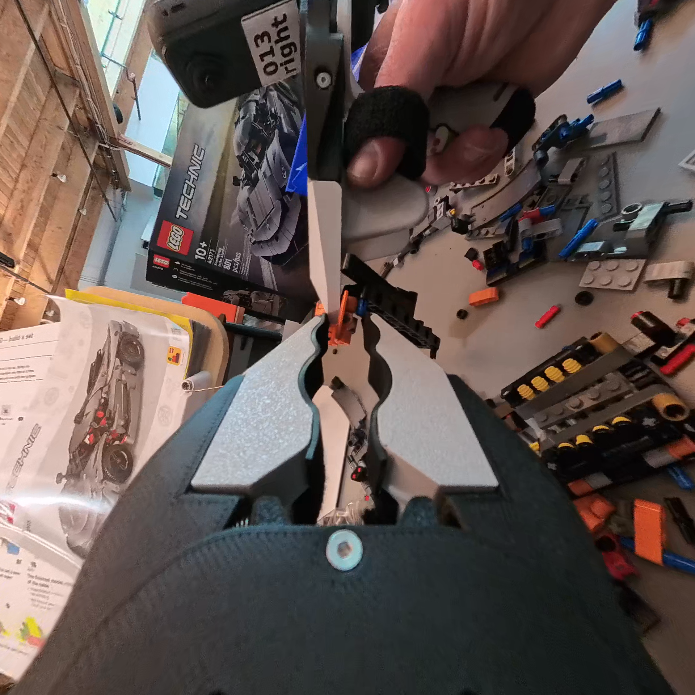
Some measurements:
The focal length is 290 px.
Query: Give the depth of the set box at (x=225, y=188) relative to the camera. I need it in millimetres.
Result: About 455 millimetres
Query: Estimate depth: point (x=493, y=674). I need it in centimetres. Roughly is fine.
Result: About 4 centimetres
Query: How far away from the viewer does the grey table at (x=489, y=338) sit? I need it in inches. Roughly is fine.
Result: About 8 inches
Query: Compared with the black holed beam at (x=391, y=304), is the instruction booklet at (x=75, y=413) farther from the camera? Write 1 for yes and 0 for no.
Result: 1
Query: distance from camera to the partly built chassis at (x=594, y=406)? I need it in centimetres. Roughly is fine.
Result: About 13 centimetres
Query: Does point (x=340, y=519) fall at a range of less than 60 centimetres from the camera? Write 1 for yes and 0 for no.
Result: 1
